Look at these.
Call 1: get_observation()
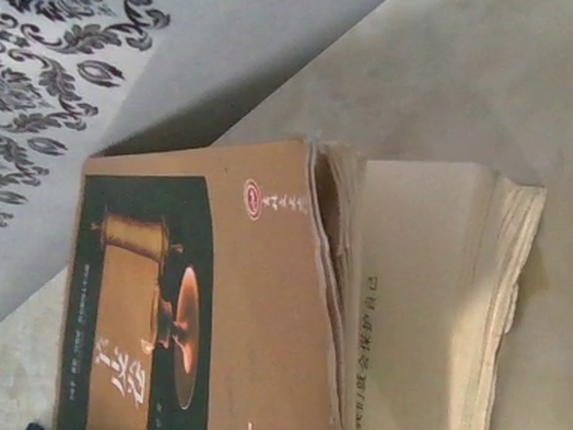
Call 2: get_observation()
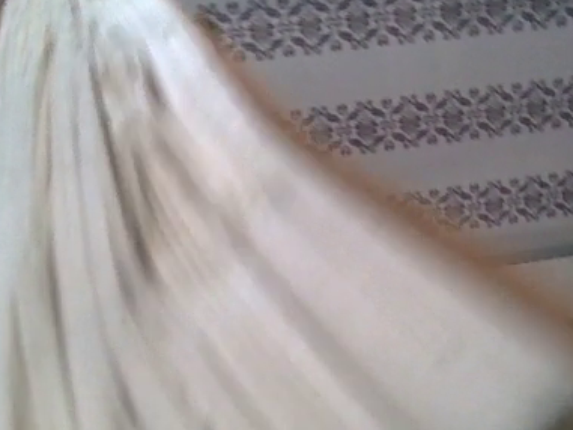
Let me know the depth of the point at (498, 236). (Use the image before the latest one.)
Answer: 0.109 meters
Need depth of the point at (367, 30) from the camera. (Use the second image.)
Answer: 0.751 meters
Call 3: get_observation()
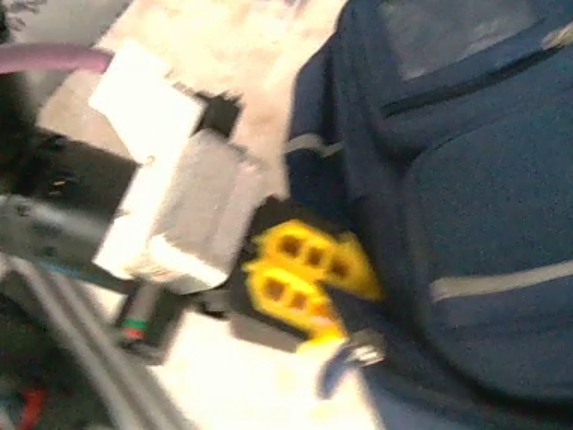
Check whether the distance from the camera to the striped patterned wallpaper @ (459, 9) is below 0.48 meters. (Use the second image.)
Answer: no
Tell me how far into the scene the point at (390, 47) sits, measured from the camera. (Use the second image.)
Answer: 0.759 meters
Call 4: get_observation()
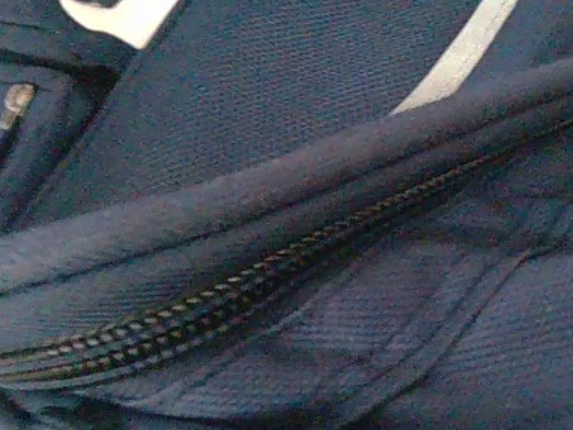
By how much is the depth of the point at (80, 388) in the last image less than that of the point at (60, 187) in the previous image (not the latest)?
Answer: 0.141 meters
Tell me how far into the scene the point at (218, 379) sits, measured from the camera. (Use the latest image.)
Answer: 0.098 meters
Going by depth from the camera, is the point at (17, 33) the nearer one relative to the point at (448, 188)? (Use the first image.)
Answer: no
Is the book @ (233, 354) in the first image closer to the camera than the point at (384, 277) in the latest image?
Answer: no
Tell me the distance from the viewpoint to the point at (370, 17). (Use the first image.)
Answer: 0.165 meters
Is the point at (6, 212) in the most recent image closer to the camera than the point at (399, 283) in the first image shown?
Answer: no
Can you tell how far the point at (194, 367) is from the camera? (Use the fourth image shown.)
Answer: 0.099 meters
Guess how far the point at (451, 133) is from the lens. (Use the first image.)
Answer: 0.132 meters
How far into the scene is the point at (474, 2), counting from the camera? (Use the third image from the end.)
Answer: 0.749 meters
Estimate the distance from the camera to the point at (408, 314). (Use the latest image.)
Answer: 0.103 meters
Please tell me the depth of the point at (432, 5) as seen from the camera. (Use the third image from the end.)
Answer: 0.747 meters
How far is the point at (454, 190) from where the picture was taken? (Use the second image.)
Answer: 0.828 meters
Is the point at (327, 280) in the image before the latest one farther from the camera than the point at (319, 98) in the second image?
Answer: no
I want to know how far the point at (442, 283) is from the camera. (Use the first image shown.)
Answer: 0.113 meters
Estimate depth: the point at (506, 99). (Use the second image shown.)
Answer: 0.792 meters
